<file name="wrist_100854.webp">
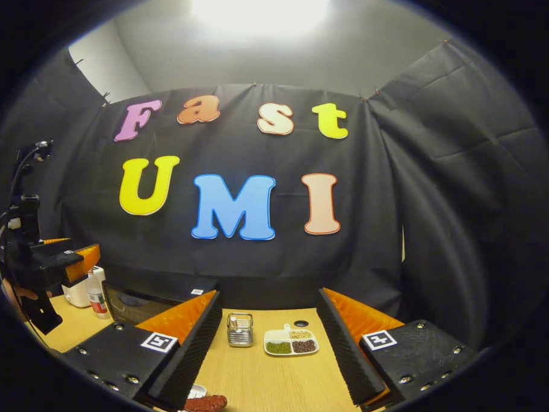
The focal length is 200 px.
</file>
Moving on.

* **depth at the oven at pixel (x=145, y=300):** 35.1 centimetres
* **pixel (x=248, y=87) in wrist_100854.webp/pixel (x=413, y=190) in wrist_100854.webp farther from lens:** pixel (x=248, y=87) in wrist_100854.webp
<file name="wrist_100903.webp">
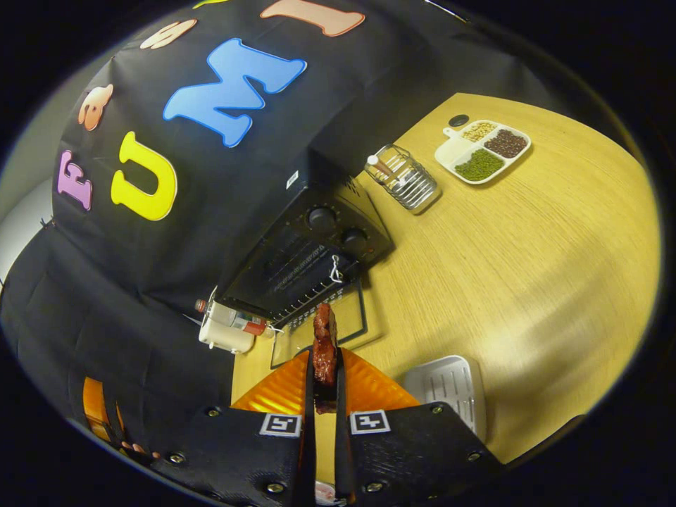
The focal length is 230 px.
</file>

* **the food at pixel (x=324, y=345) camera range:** 11.4 centimetres
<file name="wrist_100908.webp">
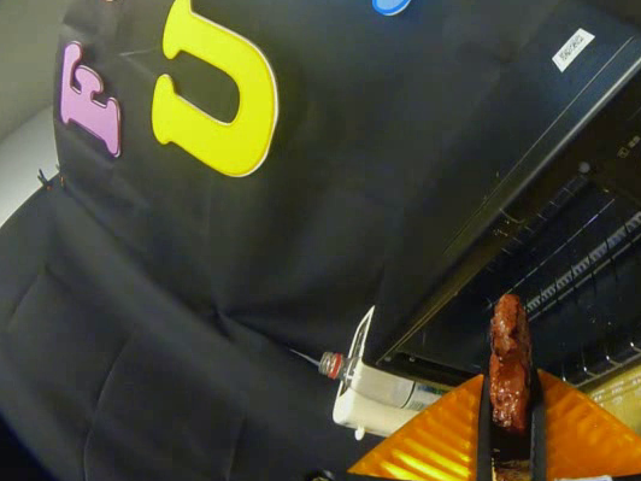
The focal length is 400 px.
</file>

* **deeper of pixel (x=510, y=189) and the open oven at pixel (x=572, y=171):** pixel (x=510, y=189)
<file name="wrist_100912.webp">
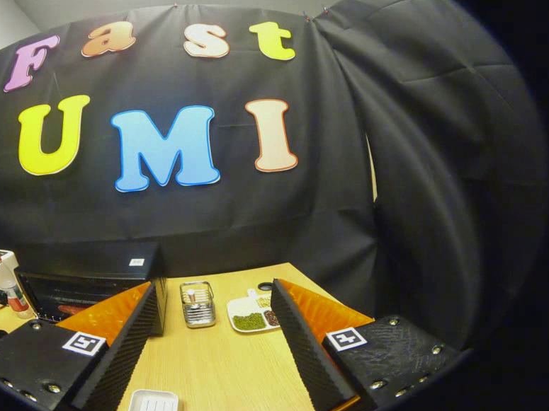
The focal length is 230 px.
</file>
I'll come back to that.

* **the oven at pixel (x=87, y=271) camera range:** 29.7 centimetres
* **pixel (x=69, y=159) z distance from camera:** 48.8 centimetres
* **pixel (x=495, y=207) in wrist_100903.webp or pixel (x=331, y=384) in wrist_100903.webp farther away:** pixel (x=495, y=207) in wrist_100903.webp
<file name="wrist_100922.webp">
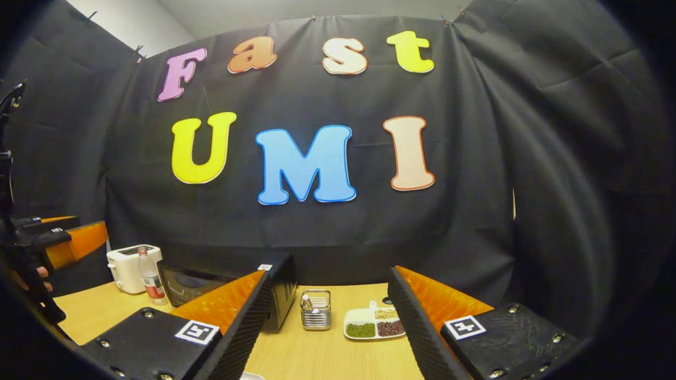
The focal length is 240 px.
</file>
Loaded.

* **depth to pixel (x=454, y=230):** 74.4 centimetres
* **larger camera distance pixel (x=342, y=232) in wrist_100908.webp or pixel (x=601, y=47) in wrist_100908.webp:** pixel (x=342, y=232) in wrist_100908.webp
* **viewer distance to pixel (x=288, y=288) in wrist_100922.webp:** 57.0 centimetres
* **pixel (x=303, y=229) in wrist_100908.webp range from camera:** 76.1 centimetres
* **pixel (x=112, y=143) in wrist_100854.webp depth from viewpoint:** 75.0 centimetres
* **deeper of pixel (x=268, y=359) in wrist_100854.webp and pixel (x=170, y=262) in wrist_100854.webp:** pixel (x=170, y=262) in wrist_100854.webp
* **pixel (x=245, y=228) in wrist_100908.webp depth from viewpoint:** 83.3 centimetres
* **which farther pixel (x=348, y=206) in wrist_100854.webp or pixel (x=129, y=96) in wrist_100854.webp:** pixel (x=129, y=96) in wrist_100854.webp
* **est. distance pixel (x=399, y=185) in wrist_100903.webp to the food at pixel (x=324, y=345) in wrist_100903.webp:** 30.1 centimetres
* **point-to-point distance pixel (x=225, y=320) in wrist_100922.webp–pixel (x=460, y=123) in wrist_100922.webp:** 93.3 centimetres
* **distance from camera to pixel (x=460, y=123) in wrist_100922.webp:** 76.9 centimetres
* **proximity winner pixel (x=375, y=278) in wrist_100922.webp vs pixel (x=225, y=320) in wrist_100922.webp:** pixel (x=225, y=320) in wrist_100922.webp
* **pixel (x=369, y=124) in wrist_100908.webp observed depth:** 54.2 centimetres
